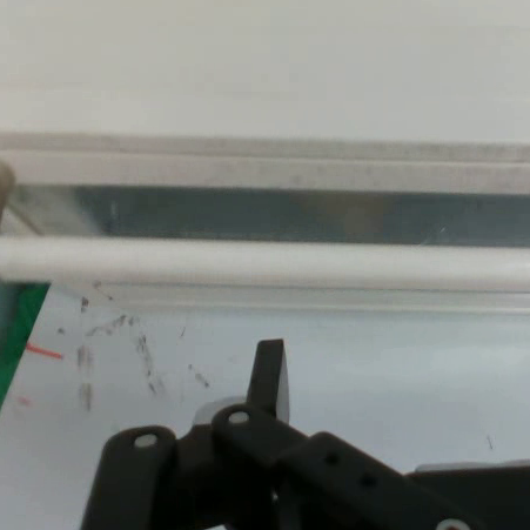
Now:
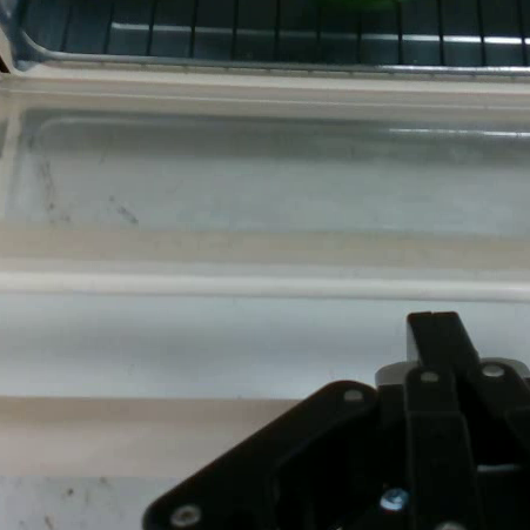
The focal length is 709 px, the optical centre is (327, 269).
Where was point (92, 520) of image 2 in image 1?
out of view
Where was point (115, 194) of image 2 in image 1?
[192, 361]
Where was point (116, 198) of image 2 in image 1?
[193, 364]
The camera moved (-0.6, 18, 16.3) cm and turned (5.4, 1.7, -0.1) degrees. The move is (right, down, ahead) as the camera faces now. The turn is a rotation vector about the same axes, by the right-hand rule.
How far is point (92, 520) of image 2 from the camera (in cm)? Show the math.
Same point in image 1: out of view, so can't triangulate
Depth by eye ≈ 35.3 cm
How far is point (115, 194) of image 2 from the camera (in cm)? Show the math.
Same point in image 1: (192, 361)
Lens distortion: small
Without the rotation = (192, 361) rotated by (-5.4, -1.7, 0.1) degrees = (167, 431)
Parallax in y = 431 − 194 = 237 px
Pixels from centre = 431 − 269 = 162 px
Depth = (focal length × move down − pixels from centre × move ahead) ÷ parallax = (709 × 18 − 162 × 16.3) ÷ 237 = (12762 − 2640.6) ÷ 237 = 10121.4 ÷ 237 = 42.7 cm
